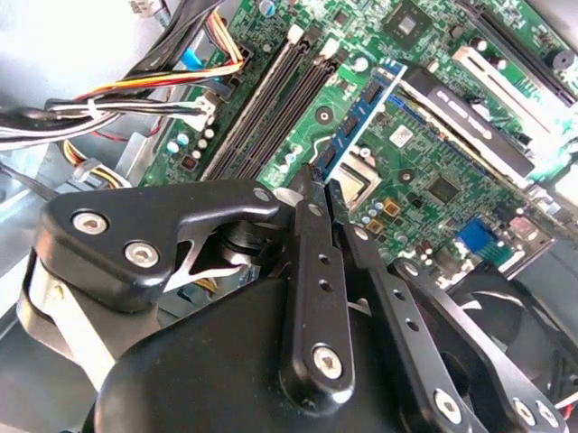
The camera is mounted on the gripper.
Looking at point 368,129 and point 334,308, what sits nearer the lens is point 334,308.
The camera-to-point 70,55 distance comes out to 9 in.
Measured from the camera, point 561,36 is 8 in away.
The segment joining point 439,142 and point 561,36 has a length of 4 in.
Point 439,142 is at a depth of 10 in.
